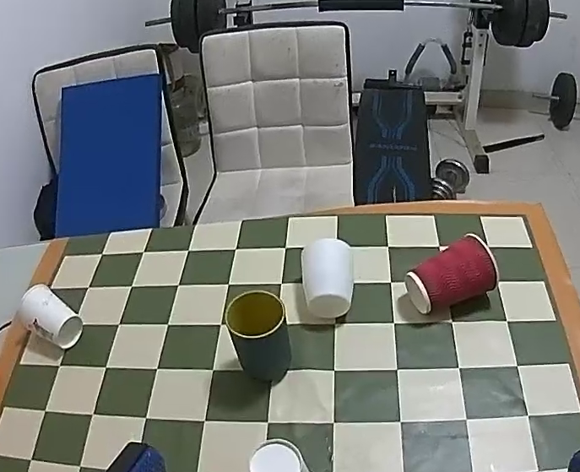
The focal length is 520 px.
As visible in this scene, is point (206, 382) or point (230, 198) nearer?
point (206, 382)

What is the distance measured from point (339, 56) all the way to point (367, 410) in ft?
3.10

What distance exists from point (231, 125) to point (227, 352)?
85.3 centimetres

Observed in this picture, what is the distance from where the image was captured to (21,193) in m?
1.26

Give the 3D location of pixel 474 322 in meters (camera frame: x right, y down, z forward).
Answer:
(0.242, 0.112, 0.645)

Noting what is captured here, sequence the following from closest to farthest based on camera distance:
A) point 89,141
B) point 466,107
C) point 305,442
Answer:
point 305,442 < point 89,141 < point 466,107

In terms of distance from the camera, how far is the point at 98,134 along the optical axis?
126.0 cm

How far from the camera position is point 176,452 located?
0.56 metres

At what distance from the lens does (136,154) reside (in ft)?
4.12

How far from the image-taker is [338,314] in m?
0.66

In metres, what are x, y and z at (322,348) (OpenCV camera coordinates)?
(0.041, 0.141, 0.643)

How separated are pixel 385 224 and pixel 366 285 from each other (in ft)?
0.43

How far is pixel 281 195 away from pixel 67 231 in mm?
561

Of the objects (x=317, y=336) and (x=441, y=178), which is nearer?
(x=317, y=336)

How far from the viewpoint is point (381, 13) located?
2.17 m

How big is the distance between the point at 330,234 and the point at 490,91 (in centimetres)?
200.6

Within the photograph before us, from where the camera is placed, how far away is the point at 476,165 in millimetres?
2047

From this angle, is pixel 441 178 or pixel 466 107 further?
pixel 466 107

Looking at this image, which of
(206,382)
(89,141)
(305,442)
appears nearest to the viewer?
(305,442)

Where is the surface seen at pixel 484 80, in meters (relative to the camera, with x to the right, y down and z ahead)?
(0.935, -0.797, 2.381)

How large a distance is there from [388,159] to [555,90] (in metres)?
1.12

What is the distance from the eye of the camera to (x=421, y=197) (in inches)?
68.34

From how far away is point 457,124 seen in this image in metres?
2.33
